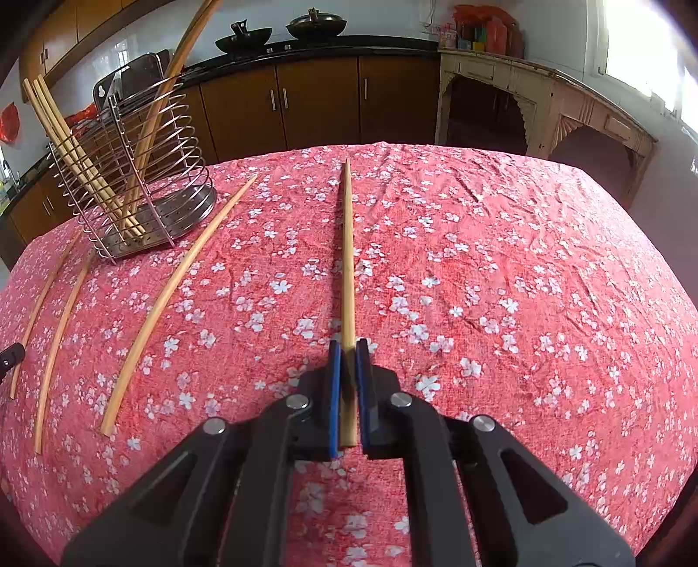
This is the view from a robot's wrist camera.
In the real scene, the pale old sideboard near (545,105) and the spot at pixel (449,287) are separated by 69.9 cm, point to point.
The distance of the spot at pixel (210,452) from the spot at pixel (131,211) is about 22.8 cm.
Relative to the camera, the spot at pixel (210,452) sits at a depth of 5.5 cm.
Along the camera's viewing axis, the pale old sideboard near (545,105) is 42.8 cm out.
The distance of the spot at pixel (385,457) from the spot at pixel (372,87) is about 136.4 cm.
